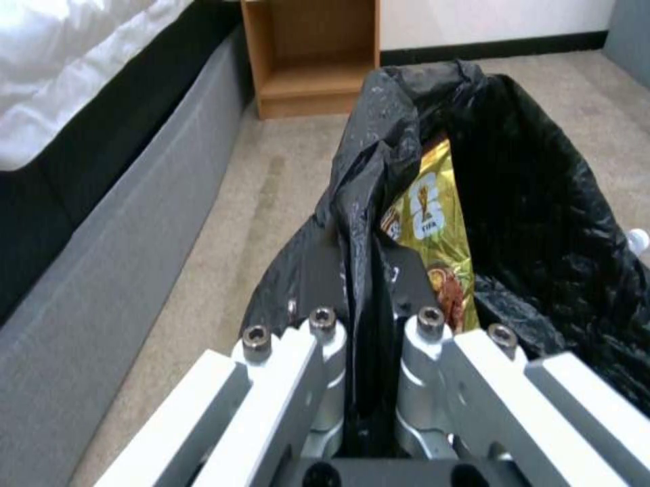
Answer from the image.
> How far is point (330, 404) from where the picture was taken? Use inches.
3.7 inches
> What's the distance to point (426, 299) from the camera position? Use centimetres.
10.1 centimetres
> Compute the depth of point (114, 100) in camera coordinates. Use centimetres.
53.0 centimetres
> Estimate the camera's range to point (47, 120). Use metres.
0.378 metres
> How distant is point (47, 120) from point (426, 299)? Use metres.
0.462 metres
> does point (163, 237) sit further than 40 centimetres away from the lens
Yes
